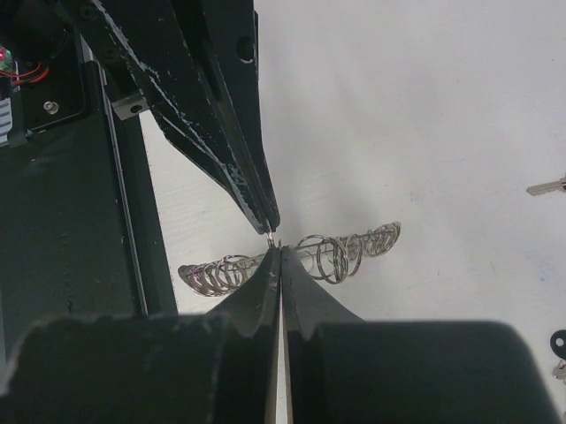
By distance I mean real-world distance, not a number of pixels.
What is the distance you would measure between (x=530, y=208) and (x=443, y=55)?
160 millimetres

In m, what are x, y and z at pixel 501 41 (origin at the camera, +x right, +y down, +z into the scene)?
(0.202, -0.162, 0.316)

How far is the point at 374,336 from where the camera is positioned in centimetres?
3.2

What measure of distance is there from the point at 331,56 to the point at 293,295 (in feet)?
0.997

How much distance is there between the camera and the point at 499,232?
11.17 inches

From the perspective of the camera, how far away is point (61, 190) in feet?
1.123

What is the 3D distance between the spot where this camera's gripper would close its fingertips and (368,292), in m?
0.163

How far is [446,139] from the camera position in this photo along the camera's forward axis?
305 millimetres

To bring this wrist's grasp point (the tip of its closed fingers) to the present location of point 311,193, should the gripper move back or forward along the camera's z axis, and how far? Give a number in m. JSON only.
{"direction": "forward", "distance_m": 0.162}

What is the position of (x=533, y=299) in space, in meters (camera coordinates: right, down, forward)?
(0.198, 0.066, 0.270)

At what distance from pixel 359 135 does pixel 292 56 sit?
108 mm

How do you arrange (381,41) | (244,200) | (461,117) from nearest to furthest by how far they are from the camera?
(244,200)
(461,117)
(381,41)

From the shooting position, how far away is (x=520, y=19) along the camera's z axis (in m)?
0.318

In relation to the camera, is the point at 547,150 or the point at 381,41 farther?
the point at 381,41

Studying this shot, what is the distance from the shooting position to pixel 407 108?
1.034 feet

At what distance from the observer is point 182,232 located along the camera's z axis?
321 millimetres

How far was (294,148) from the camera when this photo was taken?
0.322m

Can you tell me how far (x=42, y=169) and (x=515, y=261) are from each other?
448 mm

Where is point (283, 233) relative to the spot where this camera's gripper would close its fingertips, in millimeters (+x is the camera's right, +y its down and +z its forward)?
(1, -2, 158)

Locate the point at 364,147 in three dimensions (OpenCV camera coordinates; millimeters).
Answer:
(73, -62, 313)

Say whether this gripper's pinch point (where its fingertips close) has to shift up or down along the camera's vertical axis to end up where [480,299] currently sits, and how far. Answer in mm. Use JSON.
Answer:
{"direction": "down", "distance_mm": 50}

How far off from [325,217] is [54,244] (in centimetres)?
26.1

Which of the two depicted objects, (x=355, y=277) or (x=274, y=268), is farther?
(x=355, y=277)

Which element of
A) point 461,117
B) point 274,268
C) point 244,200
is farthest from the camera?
point 461,117

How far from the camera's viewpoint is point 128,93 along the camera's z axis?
6.62 inches

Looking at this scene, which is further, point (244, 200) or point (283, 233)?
point (283, 233)

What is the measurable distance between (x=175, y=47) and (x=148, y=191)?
24.3 centimetres
